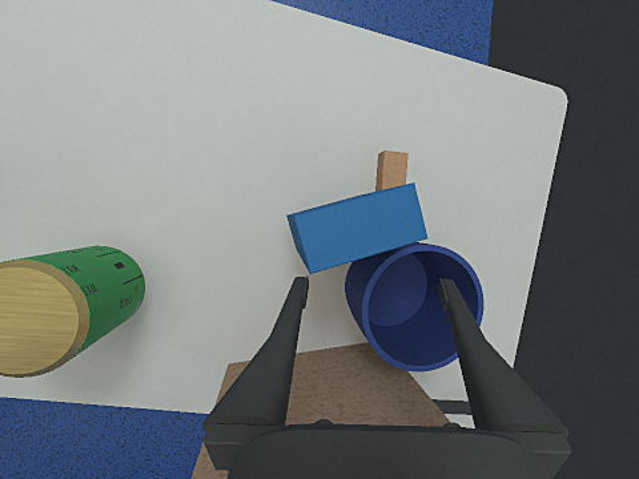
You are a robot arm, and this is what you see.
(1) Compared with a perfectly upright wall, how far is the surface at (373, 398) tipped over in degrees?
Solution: Approximately 0 degrees
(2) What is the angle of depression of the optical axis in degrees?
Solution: Approximately 82 degrees
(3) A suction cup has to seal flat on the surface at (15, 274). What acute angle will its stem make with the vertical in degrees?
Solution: Approximately 1 degree
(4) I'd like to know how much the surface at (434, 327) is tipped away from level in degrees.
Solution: Approximately 87 degrees
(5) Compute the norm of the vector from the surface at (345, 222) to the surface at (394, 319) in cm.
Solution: Approximately 20.0 centimetres
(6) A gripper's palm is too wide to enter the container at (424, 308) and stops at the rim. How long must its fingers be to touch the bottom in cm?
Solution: Approximately 9.2 centimetres
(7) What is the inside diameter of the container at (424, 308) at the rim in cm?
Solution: Approximately 9.2 centimetres
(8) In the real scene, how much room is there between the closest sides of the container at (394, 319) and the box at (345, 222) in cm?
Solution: Approximately 1.3 centimetres
